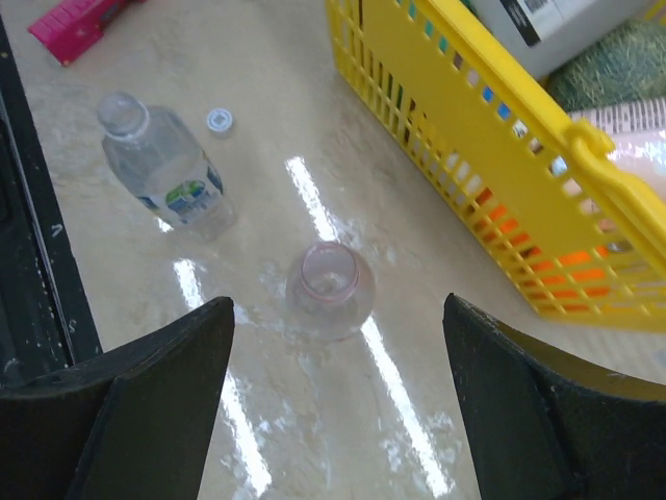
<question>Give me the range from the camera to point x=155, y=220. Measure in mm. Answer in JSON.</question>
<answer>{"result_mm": 443}</answer>
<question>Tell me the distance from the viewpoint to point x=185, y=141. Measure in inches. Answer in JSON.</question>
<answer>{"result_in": 11.9}</answer>
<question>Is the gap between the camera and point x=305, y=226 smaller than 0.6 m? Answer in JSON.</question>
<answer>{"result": true}</answer>
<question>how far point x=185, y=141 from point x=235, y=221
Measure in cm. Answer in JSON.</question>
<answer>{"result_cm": 15.1}</answer>
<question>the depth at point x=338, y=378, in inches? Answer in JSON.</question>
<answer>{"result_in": 16.1}</answer>
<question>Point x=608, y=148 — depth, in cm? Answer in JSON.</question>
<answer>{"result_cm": 20.3}</answer>
